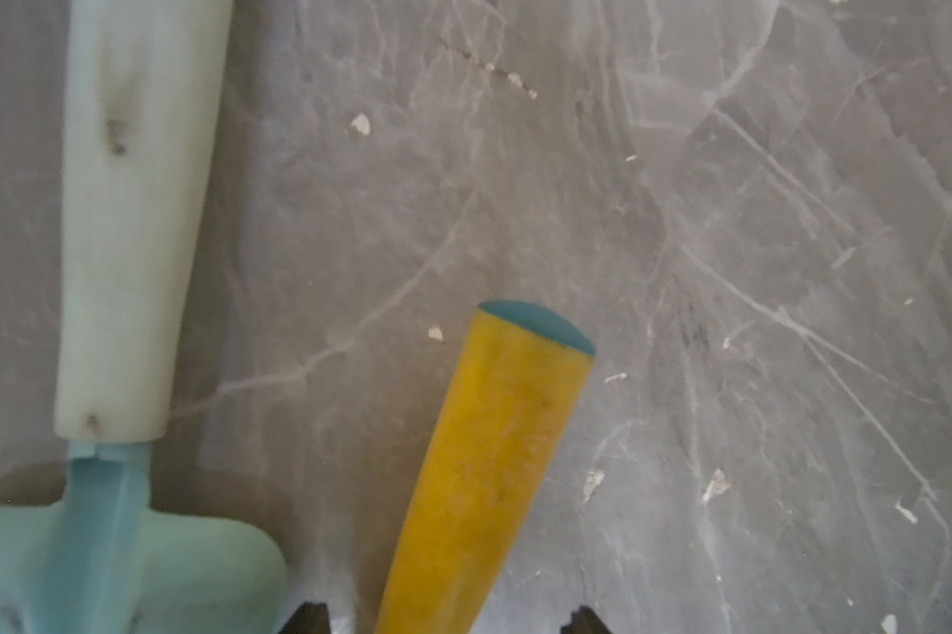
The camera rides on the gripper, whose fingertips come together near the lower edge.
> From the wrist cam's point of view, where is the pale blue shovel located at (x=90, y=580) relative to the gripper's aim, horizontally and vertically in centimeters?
left by 6.6 cm and up by 1.7 cm
